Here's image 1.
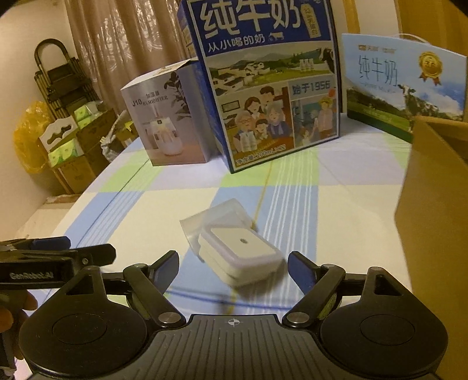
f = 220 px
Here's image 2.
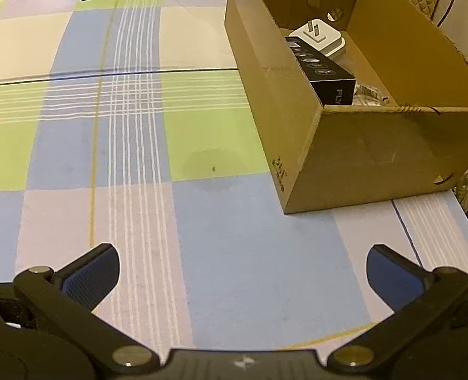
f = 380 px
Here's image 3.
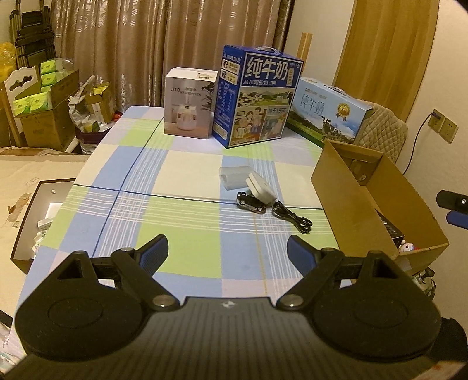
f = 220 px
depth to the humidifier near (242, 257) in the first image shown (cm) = 17.2
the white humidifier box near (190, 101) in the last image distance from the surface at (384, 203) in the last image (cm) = 60.0
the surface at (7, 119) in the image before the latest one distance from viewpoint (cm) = 37.1
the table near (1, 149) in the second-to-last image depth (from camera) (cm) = 34.5
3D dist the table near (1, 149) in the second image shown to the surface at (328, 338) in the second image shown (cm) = 36.4
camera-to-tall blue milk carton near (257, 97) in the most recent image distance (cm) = 54.0
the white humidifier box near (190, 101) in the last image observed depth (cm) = 54.7
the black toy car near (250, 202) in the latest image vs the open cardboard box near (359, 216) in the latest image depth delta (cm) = 10.0
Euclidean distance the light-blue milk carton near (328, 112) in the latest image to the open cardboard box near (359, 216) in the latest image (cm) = 43.7
